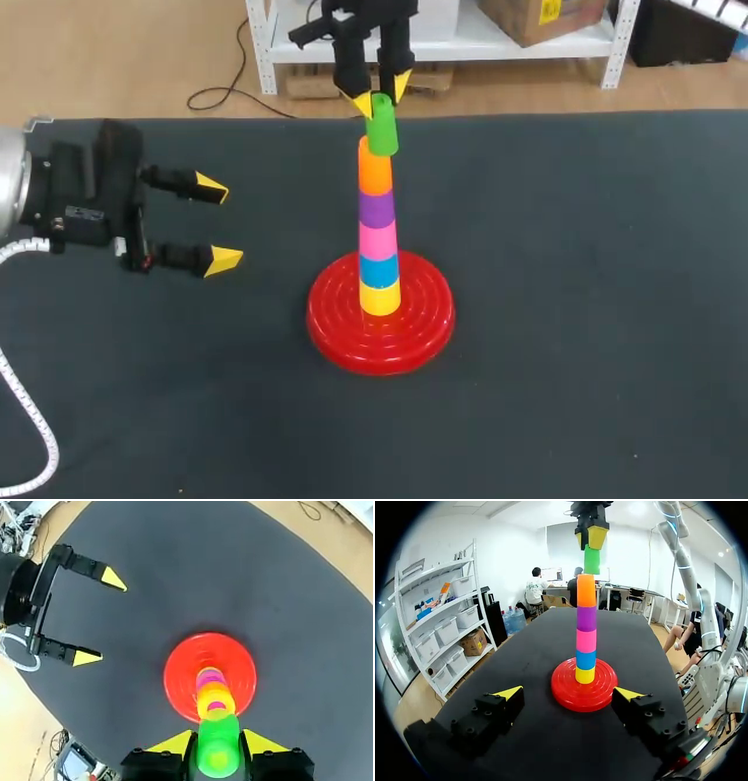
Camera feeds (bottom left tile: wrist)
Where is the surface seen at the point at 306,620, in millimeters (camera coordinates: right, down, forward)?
(240, -45, 387)

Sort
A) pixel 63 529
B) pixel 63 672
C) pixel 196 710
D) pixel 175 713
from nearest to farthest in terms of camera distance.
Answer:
pixel 196 710 < pixel 175 713 < pixel 63 672 < pixel 63 529

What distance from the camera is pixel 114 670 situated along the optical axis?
42.0cm

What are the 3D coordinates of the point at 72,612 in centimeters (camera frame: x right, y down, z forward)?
(-26.2, -6.7, 43.9)

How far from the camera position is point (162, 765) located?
0.247ft

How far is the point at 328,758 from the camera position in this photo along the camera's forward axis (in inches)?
14.20

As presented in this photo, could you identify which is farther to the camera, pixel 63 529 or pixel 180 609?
pixel 63 529

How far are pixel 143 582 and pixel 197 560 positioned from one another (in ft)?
0.385

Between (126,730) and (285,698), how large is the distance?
1.091 feet

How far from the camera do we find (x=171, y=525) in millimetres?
428

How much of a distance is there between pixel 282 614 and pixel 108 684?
37.9 cm

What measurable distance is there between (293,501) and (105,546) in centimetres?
137.9

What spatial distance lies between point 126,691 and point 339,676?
452 millimetres

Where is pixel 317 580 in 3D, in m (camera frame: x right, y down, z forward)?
(0.275, -0.138, 0.388)

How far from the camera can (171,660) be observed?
387 millimetres

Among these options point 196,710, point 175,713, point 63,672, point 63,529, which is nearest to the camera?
point 196,710

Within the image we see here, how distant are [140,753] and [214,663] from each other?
0.302 meters

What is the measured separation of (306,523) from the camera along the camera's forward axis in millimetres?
1125

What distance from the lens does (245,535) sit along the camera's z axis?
41.0cm

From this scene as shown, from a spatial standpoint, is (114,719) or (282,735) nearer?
(282,735)

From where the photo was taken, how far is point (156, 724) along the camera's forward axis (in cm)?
40.5

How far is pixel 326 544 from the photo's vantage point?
1099mm
